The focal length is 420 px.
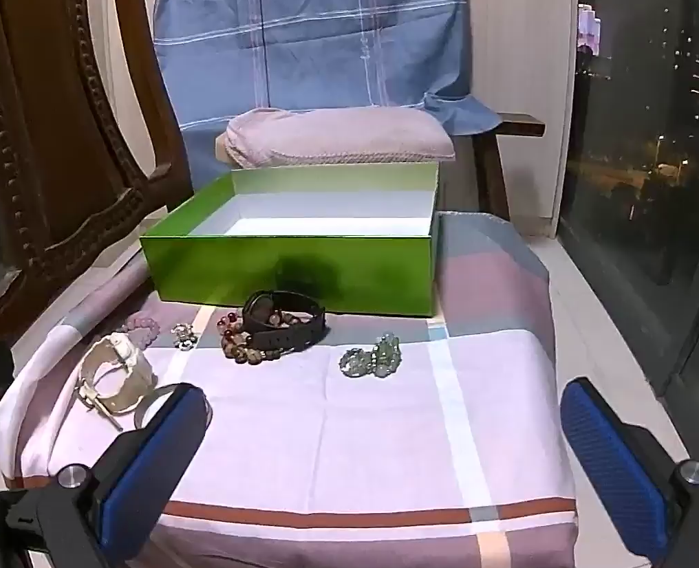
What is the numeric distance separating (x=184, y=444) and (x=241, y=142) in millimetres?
619

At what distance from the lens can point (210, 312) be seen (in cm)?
38.3

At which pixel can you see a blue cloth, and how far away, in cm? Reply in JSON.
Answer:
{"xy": [324, 10], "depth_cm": 101.5}

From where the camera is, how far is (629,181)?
0.901 metres

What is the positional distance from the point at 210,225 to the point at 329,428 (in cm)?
32.6

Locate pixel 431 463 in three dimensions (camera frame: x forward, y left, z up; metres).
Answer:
(0.227, -0.045, -0.104)

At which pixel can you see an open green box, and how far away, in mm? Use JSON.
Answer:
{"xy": [289, 268], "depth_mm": 348}

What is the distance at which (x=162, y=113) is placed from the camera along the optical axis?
1.556 ft

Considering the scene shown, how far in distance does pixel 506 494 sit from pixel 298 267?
232mm

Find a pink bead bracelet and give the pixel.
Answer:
(143, 330)

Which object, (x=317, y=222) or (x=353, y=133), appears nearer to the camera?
(x=317, y=222)

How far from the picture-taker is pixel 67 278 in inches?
12.72

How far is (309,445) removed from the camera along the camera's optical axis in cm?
24.8

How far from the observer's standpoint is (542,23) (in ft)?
3.241

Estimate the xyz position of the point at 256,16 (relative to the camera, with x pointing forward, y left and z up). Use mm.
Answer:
(1018, 282, 759)

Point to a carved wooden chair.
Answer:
(14, 93)

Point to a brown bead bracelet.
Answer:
(239,353)

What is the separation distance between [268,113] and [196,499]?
30.61 inches

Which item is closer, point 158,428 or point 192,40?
point 158,428

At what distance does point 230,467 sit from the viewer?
0.234 meters

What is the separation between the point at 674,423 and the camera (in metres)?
0.650

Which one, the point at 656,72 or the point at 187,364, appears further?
the point at 656,72

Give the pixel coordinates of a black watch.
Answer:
(286,323)
